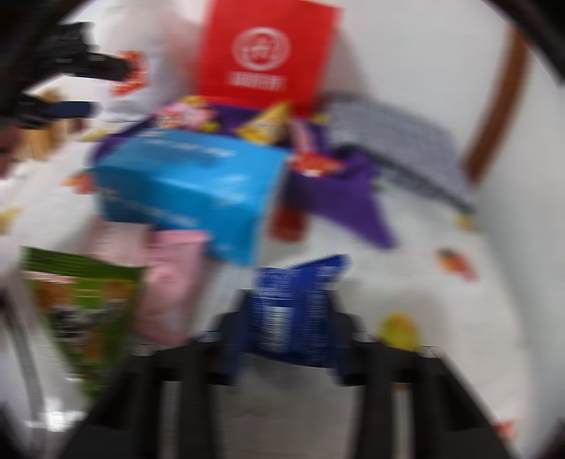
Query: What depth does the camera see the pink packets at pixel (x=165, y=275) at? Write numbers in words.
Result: One hundred twelve millimetres.
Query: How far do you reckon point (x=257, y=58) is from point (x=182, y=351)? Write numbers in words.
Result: Four hundred four millimetres.
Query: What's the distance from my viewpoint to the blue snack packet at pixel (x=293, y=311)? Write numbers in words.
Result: One hundred one millimetres.
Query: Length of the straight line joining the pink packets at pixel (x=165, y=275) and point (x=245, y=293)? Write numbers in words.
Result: Forty-nine millimetres.
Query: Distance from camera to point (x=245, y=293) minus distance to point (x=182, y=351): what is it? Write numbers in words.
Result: Forty-five millimetres.
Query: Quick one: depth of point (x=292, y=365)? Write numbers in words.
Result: One hundred ten millimetres.
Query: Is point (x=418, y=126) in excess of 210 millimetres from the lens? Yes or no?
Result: Yes.
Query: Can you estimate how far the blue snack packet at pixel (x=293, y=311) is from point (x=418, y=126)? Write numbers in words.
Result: Four hundred ninety-nine millimetres.
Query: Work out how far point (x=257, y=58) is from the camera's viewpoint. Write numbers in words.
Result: Two hundred seventy-one millimetres.
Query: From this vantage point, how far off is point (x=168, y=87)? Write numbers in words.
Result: Two hundred ninety-three millimetres.
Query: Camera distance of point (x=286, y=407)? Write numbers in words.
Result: Ninety-one millimetres.
